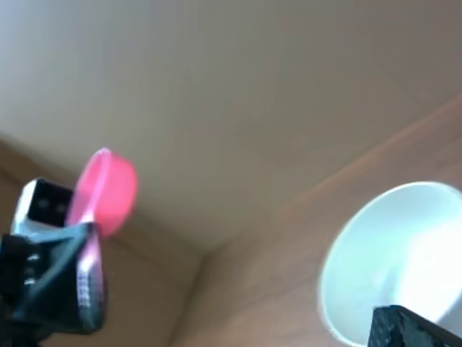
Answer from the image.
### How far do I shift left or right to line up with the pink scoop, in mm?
left 68

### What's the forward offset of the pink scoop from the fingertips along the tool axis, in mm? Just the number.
193

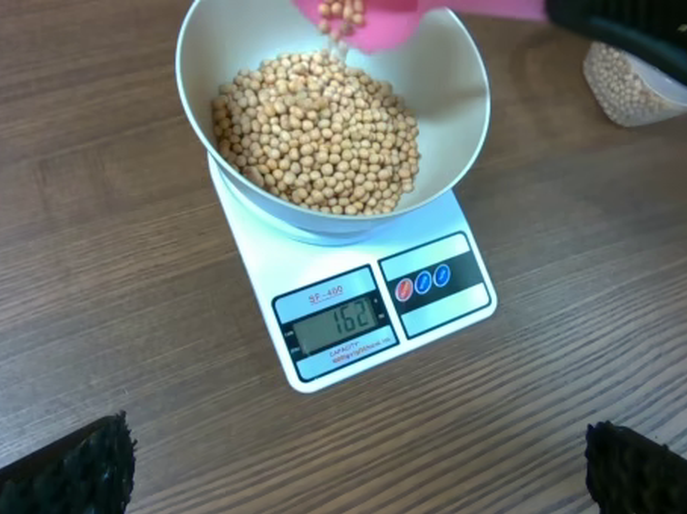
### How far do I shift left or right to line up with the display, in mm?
left 21

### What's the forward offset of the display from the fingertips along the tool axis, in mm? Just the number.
194

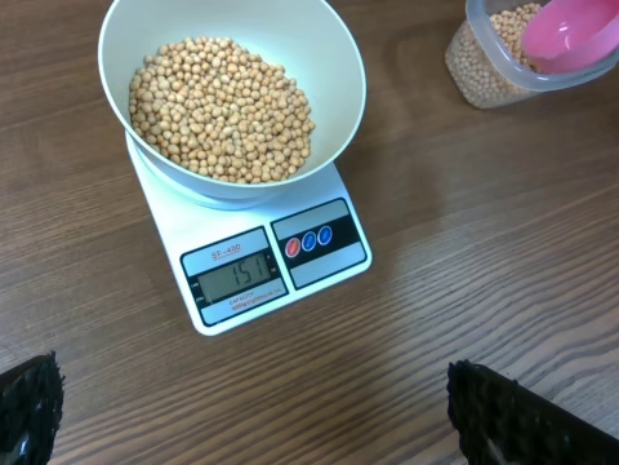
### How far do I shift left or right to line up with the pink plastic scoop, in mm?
right 266

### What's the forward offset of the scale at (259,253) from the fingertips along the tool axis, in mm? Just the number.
206

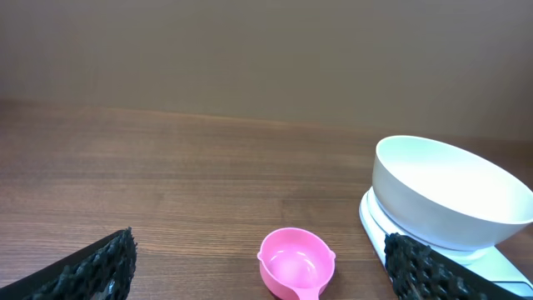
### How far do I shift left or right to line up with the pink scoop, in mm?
right 31

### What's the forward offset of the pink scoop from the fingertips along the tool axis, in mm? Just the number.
143

